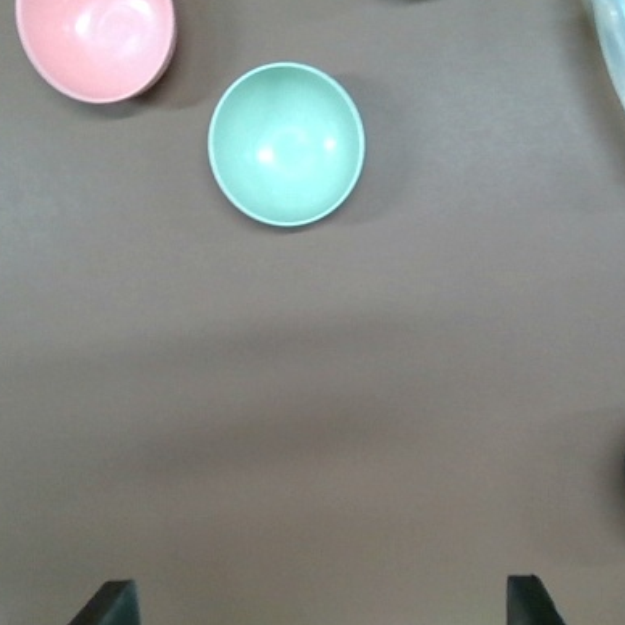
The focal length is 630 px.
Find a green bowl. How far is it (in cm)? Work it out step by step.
Pixel: (285, 131)
Endpoints: (285, 63), (285, 226)
Size in the image = 226 - 63 = 163 px
True size ≈ 14.0 cm
Depth = focal length · true size / size in the image = 630 · 14.0 / 163 = 54.1 cm
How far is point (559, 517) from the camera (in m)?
0.649
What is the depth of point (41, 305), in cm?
63.9
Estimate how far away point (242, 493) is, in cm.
66.8
